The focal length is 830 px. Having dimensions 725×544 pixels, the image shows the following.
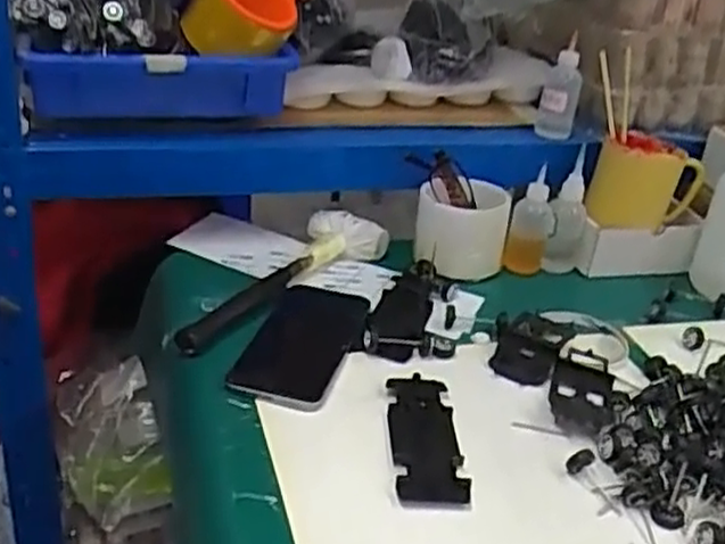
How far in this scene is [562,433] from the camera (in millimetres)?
601

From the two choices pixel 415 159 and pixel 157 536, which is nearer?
pixel 415 159

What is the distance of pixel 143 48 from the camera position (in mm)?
759

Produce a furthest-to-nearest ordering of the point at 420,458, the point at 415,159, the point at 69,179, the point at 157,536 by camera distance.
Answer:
the point at 157,536 → the point at 415,159 → the point at 69,179 → the point at 420,458

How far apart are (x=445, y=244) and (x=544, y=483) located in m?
0.288

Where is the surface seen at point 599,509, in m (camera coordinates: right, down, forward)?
(0.153, 0.154, 0.539)

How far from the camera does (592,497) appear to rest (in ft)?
1.800

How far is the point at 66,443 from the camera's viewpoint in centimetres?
86.4

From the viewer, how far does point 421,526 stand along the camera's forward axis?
510 millimetres

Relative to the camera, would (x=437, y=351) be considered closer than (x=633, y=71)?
Yes

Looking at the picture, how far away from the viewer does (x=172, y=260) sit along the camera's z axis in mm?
795

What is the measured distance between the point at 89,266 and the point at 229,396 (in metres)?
0.324

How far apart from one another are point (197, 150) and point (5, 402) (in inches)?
13.86

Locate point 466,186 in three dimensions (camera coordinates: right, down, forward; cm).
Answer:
(10.3, -8.5, 82.1)

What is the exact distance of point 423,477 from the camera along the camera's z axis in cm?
53.9

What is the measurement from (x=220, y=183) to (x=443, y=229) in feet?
0.703

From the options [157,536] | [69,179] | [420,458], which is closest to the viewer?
[420,458]

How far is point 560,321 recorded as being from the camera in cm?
72.4

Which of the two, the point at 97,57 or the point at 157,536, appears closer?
the point at 97,57

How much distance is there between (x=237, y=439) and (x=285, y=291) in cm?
18.6

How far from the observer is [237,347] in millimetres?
653

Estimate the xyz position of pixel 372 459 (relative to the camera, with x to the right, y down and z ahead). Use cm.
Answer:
(0.7, 12.5, 55.2)

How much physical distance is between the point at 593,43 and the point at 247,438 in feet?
1.803
